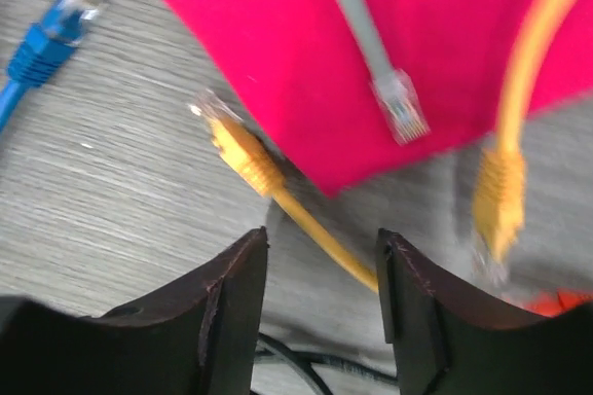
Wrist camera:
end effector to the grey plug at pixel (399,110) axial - 2.2 centimetres
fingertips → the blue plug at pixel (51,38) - 11.9 centimetres
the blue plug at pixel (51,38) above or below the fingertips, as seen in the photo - above
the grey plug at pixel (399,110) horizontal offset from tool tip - 2.5 centimetres right
